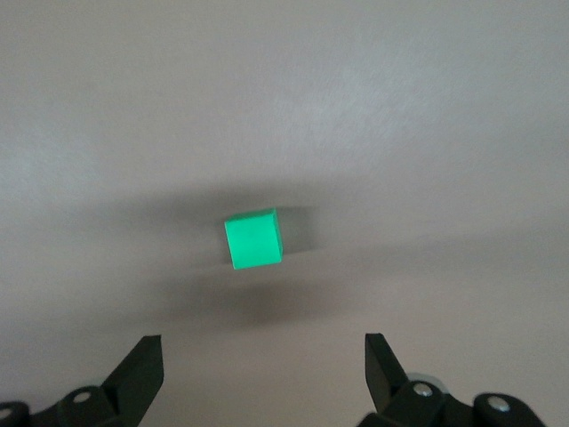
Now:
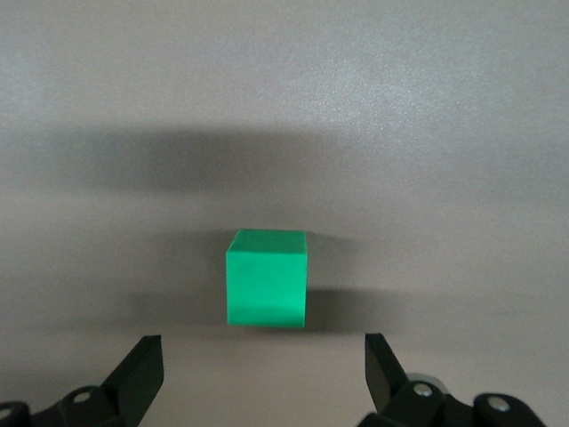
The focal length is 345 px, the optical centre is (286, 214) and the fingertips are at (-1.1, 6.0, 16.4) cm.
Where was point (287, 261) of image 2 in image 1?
[262, 221]
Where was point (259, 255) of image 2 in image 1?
[243, 220]
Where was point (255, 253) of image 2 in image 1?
[242, 219]
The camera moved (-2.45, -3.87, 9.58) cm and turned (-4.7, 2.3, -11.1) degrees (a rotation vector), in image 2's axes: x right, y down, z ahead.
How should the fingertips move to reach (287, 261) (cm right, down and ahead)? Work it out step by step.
In image 1: (262, 221)
Lens distortion: small
Corrected for the turn = (262, 221) rotated by (4.7, -2.3, 11.1) degrees = (250, 187)
Parallax in y = 187 - 261 = -74 px
Pixels from centre = 187 - 214 = -27 px
Depth = (focal length · move down - pixels from centre · move ahead) / parallax = (345 · (-3.87) - (-27) · 9.58) / (-74) = (-1335.15 - (-258.66)) / (-74) = -1076.49 / (-74) = 14.5 cm
Right of the camera = (x - centre x) · depth / focal length = (287 - 286) · 14.5 / 345 = 0.0 cm
Down from the camera = (y - centre y) · depth / focal length = (261 - 214) · 14.5 / 345 = 2.0 cm
From the fingertips = (right, down, depth) - fingertips = (0.0, 2.0, 14.5) - (-1.1, 6.0, 16.4) = (1.1, -4.0, -1.9) cm
Between the fingers? no
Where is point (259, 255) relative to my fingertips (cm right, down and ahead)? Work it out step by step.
In image 1: (243, 220)
Lens distortion: small
Corrected for the turn = (243, 220) rotated by (4.7, -2.3, 11.1) degrees = (231, 182)
Parallax in y = 182 - 255 = -73 px
Pixels from centre = 182 - 214 = -32 px
Depth = (focal length · move down - pixels from centre · move ahead) / parallax = (345 · (-3.87) - (-32) · 9.58) / (-73) = (-1335.15 - (-306.56)) / (-73) = -1028.59 / (-73) = 14.1 cm
Right of the camera = (x - centre x) · depth / focal length = (259 - 286) · 14.1 / 345 = -1.1 cm
Down from the camera = (y - centre y) · depth / focal length = (255 - 214) · 14.1 / 345 = 1.7 cm
From the fingertips = (right, down, depth) - fingertips = (-1.1, 1.7, 14.1) - (-1.1, 6.0, 16.4) = (0.0, -4.3, -2.3) cm
Between the fingers? no
